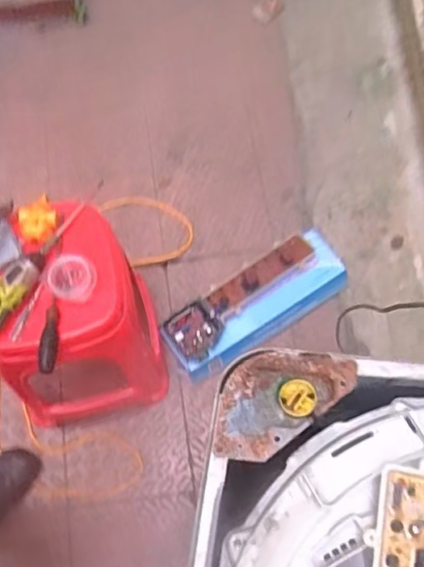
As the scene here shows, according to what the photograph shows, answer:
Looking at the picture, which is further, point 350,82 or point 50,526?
point 350,82

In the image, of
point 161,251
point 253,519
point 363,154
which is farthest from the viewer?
point 363,154

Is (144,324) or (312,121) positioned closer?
(144,324)

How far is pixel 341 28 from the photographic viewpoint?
208.6cm

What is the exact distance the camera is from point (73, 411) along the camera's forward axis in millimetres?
1200

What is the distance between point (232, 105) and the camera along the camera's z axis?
1.803 meters

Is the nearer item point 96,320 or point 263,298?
point 96,320

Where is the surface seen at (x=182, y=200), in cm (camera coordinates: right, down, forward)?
(-9.0, -24.6, 166.5)

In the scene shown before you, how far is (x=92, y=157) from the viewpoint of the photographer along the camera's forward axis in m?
1.688

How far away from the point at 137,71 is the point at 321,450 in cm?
164.4

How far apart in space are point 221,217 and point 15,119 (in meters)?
0.711

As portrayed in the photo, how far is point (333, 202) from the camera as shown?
1.630 metres

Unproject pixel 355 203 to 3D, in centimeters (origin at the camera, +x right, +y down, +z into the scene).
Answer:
(41.8, -22.8, 162.4)

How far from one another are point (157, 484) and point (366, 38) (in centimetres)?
156.0

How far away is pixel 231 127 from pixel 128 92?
14.31 inches

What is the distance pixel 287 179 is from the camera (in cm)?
167.4

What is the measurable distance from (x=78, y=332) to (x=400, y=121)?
125.4 cm

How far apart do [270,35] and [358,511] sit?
1.775 meters

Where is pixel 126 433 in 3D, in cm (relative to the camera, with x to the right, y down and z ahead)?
(-22.1, 38.6, 133.8)

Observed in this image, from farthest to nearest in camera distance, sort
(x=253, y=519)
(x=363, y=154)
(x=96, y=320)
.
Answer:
(x=363, y=154) > (x=96, y=320) > (x=253, y=519)

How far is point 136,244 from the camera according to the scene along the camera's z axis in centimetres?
152.3

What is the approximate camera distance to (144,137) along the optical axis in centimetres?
173.3

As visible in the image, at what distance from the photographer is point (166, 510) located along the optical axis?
1.271 m
